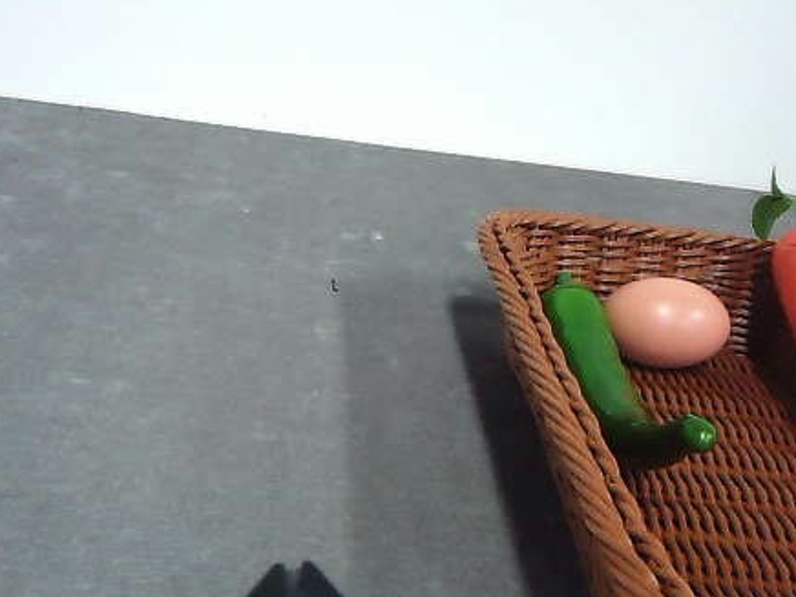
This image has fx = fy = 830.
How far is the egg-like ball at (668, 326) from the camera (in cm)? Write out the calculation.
Physical span: about 4.3 cm
Opposite edges: (668, 278), (668, 367)
Span in the image = 367 - 278 = 89 px
Depth = focal length * physical span / span in the image = 830 * 4.3 / 89 = 40.1 cm
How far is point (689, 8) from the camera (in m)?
0.662
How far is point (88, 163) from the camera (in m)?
0.597
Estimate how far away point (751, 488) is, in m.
0.341
